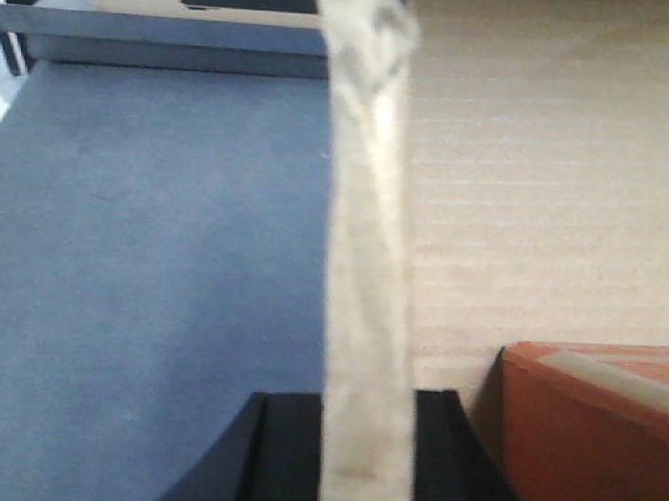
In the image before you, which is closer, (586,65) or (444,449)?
(444,449)

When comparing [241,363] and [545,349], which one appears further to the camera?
[241,363]

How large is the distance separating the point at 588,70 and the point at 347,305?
0.741 ft

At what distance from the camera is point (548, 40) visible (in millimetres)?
255

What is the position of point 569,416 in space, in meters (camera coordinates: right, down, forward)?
(0.063, 0.044, 0.174)

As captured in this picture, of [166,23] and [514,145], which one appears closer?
[514,145]

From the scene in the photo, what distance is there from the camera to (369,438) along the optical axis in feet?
0.228

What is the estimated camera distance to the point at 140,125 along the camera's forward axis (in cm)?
79.3

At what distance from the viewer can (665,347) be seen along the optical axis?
0.247 m

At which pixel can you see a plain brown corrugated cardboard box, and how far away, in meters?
[568,184], 0.257 meters

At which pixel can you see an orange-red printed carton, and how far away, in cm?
(622, 460), 15.1 cm

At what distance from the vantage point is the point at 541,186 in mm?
256

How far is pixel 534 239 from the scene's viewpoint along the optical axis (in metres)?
0.254

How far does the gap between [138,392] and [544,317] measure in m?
0.384

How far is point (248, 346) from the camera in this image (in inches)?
22.63

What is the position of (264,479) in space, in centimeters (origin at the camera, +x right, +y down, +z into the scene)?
(-0.9, 3.0, 8.6)

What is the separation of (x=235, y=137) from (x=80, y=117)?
0.617 feet

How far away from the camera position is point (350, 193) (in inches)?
2.72

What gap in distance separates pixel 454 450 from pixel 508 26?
0.209 metres
